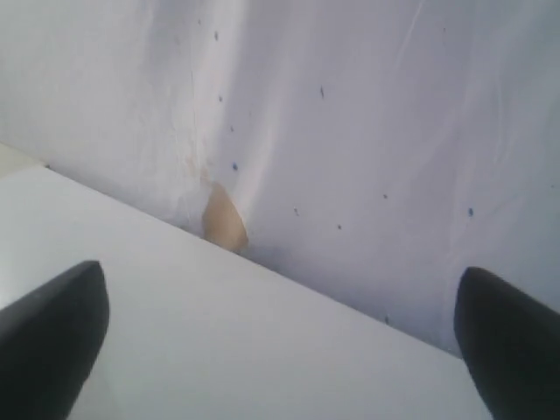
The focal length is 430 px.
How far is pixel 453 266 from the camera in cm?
51.6

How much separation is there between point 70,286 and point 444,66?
44.3 centimetres

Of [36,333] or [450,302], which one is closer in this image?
[36,333]

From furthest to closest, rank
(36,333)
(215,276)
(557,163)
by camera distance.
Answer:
(215,276), (557,163), (36,333)

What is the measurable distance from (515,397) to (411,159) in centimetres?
42.8

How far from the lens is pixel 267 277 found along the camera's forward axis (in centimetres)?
64.6

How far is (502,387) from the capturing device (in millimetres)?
99

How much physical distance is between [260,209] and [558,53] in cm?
40.9

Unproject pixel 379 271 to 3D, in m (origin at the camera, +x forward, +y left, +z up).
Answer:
(0.577, -0.134, -0.107)

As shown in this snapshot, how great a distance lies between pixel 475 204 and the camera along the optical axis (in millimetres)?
481

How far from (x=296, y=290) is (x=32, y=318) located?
0.547 m

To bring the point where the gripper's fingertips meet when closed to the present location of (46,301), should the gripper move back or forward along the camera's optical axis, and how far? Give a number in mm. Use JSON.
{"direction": "back", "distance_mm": 28}

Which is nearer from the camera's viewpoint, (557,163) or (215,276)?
(557,163)

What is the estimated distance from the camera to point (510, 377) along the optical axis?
0.096 metres

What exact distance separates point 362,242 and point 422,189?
0.115m

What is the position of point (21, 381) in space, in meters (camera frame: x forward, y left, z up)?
(0.083, 0.049, -0.036)

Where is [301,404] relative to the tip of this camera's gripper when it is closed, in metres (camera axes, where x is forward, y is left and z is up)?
(0.333, -0.022, -0.189)

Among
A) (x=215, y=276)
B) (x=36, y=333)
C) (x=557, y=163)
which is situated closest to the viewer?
(x=36, y=333)

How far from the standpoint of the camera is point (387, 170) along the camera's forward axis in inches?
20.46

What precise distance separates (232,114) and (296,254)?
0.744 ft

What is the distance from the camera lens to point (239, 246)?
2.317 ft

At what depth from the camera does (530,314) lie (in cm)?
9.1

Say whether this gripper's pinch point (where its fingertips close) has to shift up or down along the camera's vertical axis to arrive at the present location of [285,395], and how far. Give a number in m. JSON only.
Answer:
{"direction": "down", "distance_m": 0.185}

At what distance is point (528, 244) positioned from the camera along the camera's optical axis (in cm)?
46.8

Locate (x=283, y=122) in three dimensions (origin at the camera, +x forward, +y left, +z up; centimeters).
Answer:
(56.5, -0.7, 9.1)

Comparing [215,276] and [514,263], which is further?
[215,276]

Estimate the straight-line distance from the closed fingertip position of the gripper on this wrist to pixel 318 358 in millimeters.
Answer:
420
